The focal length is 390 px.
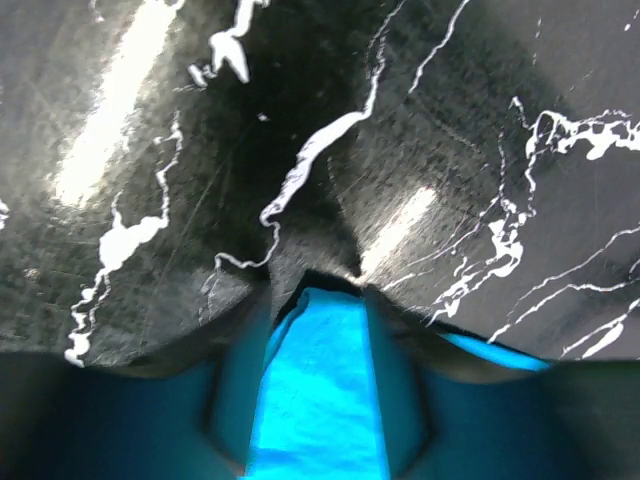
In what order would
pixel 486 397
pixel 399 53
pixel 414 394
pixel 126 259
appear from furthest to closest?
pixel 126 259 → pixel 399 53 → pixel 414 394 → pixel 486 397

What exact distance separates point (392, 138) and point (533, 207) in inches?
2.69

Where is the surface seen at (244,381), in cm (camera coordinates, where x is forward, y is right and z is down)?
(9.1, -1.8, 3.2)

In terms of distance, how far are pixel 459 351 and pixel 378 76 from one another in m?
0.080

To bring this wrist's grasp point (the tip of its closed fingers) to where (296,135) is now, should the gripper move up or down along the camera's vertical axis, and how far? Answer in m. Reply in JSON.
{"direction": "up", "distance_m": 0.053}

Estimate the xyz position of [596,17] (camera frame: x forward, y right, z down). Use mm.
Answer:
(117, 83, -68)

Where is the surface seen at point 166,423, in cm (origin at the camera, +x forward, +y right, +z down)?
(5.2, -2.1, 2.4)

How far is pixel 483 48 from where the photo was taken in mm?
115

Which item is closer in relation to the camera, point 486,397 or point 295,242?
point 486,397

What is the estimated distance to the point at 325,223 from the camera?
13.9cm

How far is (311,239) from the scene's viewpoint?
0.142 meters

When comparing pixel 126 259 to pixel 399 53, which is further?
pixel 126 259

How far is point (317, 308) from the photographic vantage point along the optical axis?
159 millimetres

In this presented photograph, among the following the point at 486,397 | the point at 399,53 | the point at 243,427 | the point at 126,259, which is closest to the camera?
the point at 486,397

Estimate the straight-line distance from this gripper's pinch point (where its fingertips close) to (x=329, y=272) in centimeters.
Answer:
1.0

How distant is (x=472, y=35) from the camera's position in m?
0.113

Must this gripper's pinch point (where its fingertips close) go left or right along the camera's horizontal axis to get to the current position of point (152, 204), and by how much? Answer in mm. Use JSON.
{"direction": "left", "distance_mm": 52}

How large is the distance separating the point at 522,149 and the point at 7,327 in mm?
196

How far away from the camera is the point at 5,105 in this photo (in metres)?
0.102

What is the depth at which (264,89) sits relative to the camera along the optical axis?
11.1 centimetres

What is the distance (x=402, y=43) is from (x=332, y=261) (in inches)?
3.04

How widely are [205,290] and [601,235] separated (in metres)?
0.167

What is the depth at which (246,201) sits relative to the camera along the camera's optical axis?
12.9 centimetres

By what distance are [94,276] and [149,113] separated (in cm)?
6.3

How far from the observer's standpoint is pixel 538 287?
0.178 m

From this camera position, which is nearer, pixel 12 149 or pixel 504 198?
pixel 12 149

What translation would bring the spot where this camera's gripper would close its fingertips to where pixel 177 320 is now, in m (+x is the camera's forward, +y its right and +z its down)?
(0.003, -0.055, 0.011)
